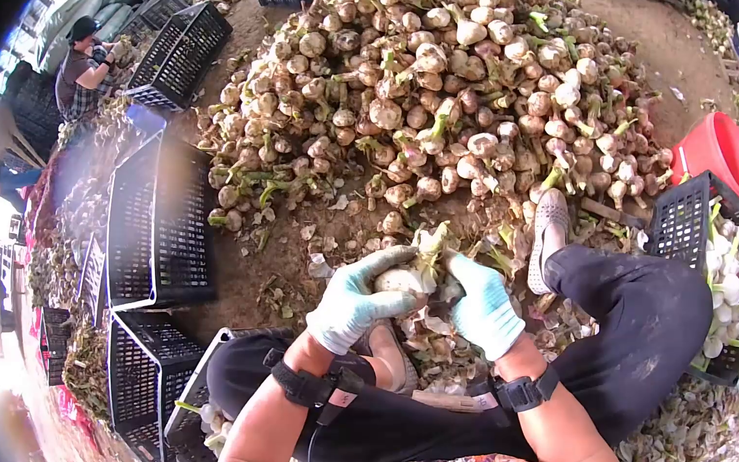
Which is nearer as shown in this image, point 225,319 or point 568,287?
point 568,287

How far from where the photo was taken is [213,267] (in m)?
0.742

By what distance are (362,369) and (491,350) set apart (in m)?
0.265

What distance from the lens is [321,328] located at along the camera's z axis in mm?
274

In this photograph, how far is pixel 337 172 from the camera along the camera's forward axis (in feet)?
2.270

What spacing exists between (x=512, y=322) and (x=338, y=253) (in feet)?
1.560

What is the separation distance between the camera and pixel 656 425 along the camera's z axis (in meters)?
0.327

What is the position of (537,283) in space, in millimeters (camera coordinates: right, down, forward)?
(336, 102, 531)

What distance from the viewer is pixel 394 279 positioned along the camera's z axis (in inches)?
11.72

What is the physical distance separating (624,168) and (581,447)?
62.2 centimetres

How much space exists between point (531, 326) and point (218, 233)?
2.711ft

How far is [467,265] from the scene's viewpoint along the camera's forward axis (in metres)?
0.285

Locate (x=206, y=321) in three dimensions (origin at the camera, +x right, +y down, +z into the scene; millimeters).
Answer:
(-458, 234, 716)

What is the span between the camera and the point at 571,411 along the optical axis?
20.7 centimetres

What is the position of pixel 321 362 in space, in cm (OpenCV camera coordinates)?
(-5.2, 13.0, 28.0)

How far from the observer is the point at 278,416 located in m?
0.248

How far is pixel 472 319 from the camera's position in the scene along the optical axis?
0.270m

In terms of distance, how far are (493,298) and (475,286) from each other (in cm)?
2.1

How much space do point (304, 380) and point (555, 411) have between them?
0.834ft
